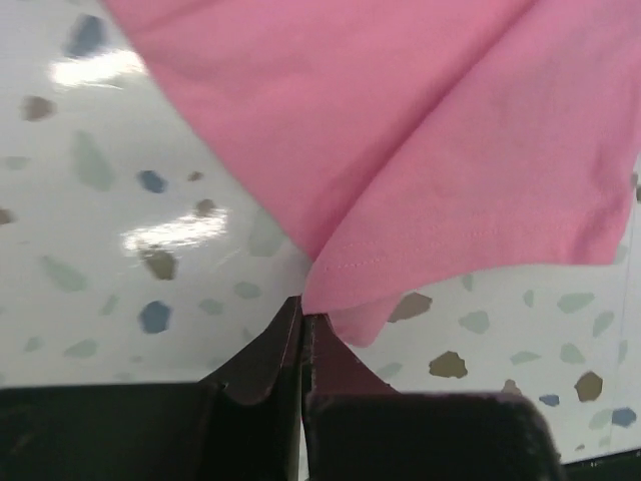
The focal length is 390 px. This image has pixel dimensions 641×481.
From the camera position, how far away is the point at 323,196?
0.150 metres

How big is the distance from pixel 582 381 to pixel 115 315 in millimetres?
220

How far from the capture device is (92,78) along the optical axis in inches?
5.12

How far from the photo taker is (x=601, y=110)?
0.148m

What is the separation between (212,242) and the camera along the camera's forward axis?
152 mm

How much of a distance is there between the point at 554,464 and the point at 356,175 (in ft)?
0.412

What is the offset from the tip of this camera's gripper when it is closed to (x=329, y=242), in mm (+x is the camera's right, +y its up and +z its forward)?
(9, 25, 4)

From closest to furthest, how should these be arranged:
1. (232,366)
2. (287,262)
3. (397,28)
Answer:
1. (232,366)
2. (397,28)
3. (287,262)

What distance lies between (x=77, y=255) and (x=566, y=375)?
22.7 centimetres

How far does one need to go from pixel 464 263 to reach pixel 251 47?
11.5 centimetres

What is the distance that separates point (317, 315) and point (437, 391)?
92mm

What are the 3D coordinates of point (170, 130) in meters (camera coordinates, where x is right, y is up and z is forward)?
(-0.055, 0.040, 0.138)

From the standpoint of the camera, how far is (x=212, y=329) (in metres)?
0.165

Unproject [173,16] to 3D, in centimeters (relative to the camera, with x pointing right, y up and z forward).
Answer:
(-5.0, 7.4, 12.6)

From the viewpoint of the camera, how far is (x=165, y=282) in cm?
15.6

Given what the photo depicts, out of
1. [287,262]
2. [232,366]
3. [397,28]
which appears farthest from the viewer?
[287,262]

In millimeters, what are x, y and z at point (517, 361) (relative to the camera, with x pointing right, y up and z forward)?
(91, -56, 185)

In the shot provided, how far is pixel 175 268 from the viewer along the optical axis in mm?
154

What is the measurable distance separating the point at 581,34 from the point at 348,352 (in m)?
0.140

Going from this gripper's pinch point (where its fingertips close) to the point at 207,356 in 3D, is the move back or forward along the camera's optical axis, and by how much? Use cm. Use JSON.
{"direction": "forward", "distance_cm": 2.0}

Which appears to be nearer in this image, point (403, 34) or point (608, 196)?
point (403, 34)

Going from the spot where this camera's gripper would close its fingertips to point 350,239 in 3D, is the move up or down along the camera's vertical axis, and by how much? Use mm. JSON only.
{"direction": "up", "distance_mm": 26}

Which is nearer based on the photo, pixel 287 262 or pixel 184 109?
pixel 184 109

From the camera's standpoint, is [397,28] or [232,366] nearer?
[232,366]

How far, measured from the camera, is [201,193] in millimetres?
146

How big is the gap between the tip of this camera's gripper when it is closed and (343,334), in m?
0.028

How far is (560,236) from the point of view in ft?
0.534
